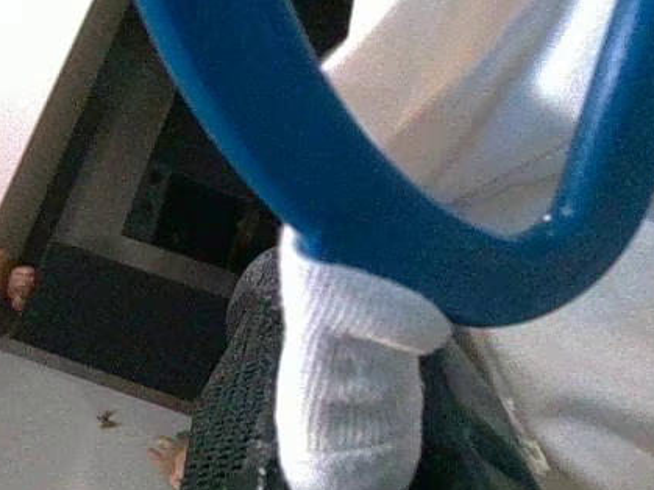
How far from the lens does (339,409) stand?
59 mm

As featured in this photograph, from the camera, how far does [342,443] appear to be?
0.193 ft

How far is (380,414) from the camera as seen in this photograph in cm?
6.0

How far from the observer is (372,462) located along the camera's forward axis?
59mm

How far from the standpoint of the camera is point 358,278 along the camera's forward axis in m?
0.059

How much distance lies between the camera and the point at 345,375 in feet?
0.192

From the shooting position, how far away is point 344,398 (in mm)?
59

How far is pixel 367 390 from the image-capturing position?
0.194ft
